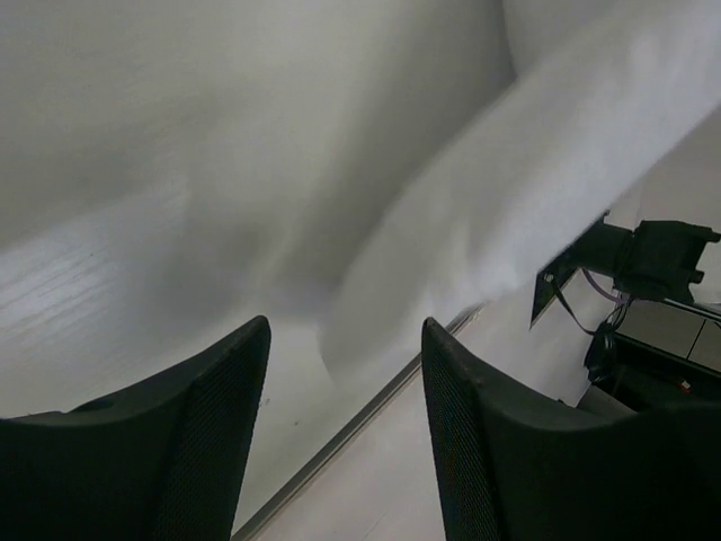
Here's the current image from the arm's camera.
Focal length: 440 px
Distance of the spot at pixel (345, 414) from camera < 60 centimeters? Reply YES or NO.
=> YES
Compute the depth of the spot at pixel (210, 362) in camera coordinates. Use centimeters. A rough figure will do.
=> The estimated depth of the spot at pixel (210, 362) from the camera is 10 centimeters.
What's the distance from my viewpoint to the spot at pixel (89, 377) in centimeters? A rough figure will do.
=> Relative to the camera, the spot at pixel (89, 377) sits at a depth of 19 centimeters.
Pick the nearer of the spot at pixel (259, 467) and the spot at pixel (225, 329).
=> In the depth comparison of the spot at pixel (259, 467) and the spot at pixel (225, 329), the closer one is the spot at pixel (225, 329).
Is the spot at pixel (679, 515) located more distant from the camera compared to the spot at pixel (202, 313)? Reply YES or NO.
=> NO
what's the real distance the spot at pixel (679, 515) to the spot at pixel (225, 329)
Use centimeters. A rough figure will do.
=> The 3D distance between the spot at pixel (679, 515) and the spot at pixel (225, 329) comes to 22 centimeters.
